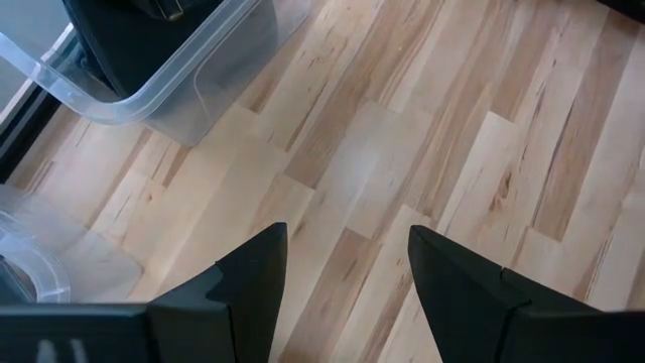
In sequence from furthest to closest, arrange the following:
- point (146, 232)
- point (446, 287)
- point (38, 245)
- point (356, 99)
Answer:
point (356, 99), point (146, 232), point (38, 245), point (446, 287)

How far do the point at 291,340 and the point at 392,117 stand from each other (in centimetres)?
25.6

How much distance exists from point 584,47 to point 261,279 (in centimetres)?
50.6

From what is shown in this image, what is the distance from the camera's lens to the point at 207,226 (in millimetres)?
329

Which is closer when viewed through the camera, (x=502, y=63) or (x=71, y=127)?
(x=71, y=127)

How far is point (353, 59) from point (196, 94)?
0.624ft

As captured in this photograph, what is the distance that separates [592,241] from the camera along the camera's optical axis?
360 millimetres

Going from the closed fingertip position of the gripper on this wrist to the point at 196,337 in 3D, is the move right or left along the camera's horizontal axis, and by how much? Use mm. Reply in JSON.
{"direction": "left", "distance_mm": 27}

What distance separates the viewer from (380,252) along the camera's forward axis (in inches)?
13.36

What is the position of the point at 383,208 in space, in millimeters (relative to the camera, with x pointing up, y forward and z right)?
(-25, 347, 62)

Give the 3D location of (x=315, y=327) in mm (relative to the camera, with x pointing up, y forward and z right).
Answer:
(-141, 322, -9)

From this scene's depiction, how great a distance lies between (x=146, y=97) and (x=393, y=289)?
10.90 inches

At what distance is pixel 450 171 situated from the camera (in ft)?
1.180

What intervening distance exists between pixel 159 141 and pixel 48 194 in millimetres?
117

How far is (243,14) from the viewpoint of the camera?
0.214 meters

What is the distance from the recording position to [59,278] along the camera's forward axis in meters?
0.179

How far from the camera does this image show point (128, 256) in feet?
1.041

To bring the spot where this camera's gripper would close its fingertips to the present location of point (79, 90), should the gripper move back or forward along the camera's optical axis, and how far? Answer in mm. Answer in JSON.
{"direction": "forward", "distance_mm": 81}

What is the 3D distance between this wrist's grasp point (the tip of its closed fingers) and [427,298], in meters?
0.029

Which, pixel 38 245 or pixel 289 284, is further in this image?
pixel 289 284

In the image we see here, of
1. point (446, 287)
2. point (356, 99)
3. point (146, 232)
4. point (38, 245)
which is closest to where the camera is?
point (446, 287)

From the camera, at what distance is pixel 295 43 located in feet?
1.209

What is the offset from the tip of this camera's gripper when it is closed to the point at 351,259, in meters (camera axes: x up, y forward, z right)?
(-0.057, 0.226, 0.017)

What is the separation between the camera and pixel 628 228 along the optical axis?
1.201 feet

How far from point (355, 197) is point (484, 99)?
0.192 m

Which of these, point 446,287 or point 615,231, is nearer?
point 446,287

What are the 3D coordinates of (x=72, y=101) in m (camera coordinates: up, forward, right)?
(0.049, 0.190, -0.149)
